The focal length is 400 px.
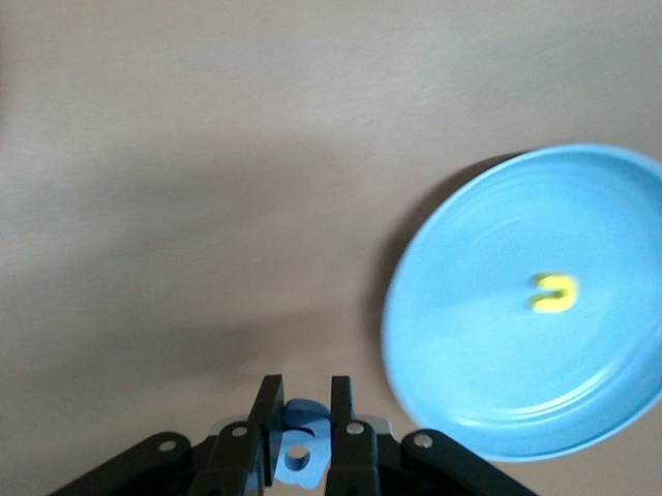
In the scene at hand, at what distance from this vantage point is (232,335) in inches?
9.55

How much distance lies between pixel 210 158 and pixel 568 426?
0.921ft

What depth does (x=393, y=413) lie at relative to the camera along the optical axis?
26.6cm

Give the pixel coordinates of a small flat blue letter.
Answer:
[300,446]

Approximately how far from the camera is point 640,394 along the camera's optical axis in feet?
0.83

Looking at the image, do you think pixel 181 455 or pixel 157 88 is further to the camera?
pixel 157 88

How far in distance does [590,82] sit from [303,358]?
229 mm

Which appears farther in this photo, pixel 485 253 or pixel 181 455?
pixel 485 253

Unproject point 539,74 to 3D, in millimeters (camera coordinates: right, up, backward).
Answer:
(112, 95, -215)

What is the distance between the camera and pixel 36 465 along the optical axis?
0.841ft

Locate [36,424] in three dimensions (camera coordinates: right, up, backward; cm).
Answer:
(-18.6, -10.9, -24.8)

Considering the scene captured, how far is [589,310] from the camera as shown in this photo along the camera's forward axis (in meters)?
0.25

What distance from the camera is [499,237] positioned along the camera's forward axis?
234mm

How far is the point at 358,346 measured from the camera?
250 mm

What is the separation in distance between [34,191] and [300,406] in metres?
0.18

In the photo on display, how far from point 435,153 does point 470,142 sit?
0.02 meters

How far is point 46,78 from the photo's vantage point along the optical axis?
199 mm

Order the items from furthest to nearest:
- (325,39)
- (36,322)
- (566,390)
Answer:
(566,390)
(36,322)
(325,39)
